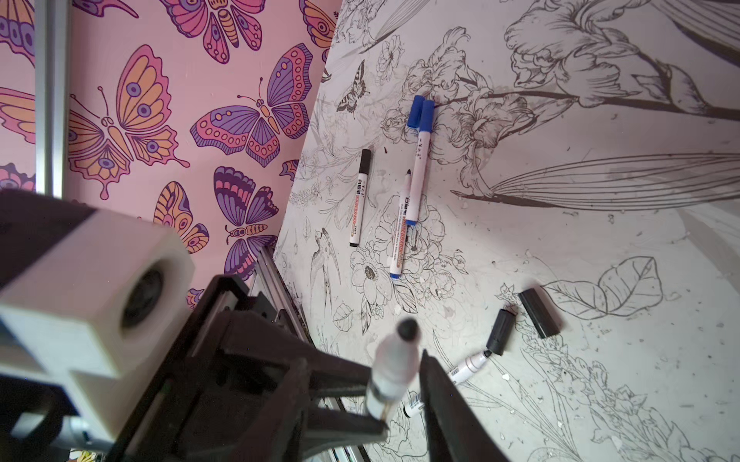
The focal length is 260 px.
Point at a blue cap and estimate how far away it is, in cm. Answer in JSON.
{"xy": [414, 116], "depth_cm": 31.4}
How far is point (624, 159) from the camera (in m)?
0.180
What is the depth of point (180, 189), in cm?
55.6
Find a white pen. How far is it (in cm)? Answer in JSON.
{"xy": [399, 236], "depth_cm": 31.6}
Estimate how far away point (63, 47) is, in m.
0.375
